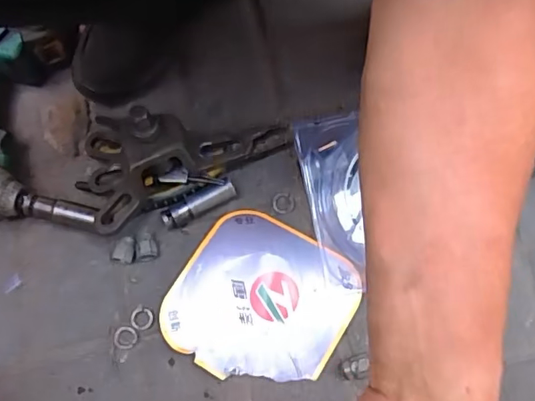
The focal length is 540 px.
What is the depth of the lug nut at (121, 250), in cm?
54.2
